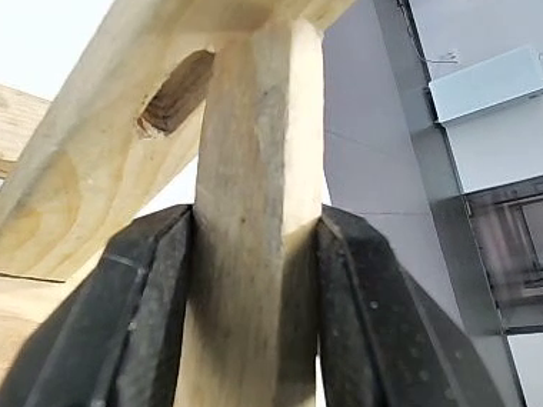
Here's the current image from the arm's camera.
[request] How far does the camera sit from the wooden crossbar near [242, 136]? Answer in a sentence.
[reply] From the viewpoint of this photo, the wooden crossbar near [242, 136] is 3.6 inches away.
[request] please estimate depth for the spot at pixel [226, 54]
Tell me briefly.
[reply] The spot at pixel [226, 54] sits 3.9 inches from the camera.
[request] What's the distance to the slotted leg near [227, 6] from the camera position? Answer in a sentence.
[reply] The z-distance from the camera to the slotted leg near [227, 6] is 3.4 inches.
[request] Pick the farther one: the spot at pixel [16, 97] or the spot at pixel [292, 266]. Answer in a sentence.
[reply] From the camera's viewpoint, the farther of the spot at pixel [16, 97] and the spot at pixel [292, 266] is the spot at pixel [16, 97].
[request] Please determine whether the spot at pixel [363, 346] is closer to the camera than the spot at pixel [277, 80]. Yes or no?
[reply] Yes
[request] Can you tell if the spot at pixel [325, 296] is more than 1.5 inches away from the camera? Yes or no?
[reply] Yes
